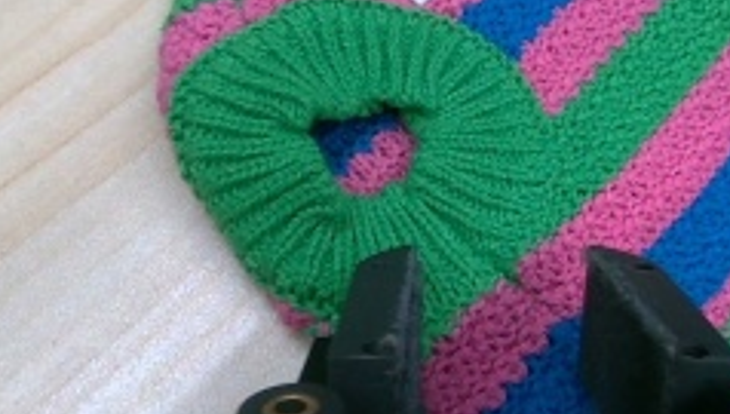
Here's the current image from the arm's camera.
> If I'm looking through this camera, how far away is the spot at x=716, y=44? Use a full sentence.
In this image, the depth of the spot at x=716, y=44 is roughly 13.3 centimeters.
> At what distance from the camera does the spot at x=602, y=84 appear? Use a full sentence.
In camera coordinates, the spot at x=602, y=84 has a depth of 13.0 centimeters.
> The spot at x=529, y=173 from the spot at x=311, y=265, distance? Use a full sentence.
The direct distance between the spot at x=529, y=173 and the spot at x=311, y=265 works out to 4.4 centimeters.
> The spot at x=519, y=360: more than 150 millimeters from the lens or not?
No
